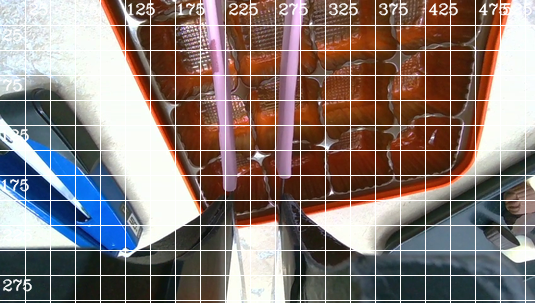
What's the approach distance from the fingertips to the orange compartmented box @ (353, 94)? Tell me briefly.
Still 8.5 cm.
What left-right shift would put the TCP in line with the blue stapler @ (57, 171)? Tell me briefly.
Roughly 14.5 cm to the left.
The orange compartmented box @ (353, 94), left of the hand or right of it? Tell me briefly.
I'm going with right.
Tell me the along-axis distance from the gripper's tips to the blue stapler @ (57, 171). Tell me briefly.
Estimated 3.9 cm.
